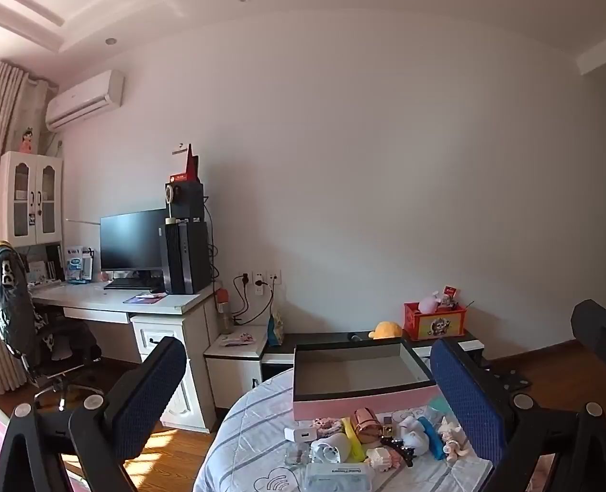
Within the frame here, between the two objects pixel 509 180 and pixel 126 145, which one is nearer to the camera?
pixel 509 180

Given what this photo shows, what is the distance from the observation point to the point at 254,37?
1.639 metres

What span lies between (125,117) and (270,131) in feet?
3.752

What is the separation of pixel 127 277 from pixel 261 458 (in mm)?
1756

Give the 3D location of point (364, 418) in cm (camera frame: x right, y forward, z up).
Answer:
(10.3, 43.2, -29.2)

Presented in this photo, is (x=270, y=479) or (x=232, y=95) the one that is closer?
(x=270, y=479)

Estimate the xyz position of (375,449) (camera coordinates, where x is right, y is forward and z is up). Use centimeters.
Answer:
(11.1, 36.1, -30.9)

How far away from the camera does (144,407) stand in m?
0.074

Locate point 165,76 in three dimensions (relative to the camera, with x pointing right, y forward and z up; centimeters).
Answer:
(-99.0, 170.1, 122.5)

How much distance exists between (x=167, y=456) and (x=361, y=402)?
1.211m

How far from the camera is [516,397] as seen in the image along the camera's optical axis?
0.066 m

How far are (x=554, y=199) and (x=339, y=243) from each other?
1681 millimetres

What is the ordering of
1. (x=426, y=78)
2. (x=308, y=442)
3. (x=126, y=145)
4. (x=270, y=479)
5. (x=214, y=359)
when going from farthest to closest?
1. (x=126, y=145)
2. (x=426, y=78)
3. (x=214, y=359)
4. (x=308, y=442)
5. (x=270, y=479)

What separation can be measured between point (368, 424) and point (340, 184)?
4.659ft

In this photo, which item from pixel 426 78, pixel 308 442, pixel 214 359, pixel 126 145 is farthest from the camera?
pixel 126 145

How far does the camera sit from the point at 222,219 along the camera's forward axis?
5.652ft

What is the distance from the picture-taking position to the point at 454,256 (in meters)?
1.646

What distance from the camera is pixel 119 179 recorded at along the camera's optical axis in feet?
5.793

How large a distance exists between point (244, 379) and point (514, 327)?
182.6 centimetres

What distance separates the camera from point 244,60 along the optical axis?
1.658 meters

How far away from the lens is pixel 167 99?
1.711 meters

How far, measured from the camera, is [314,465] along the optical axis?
0.330 meters

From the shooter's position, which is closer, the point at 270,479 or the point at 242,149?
the point at 270,479
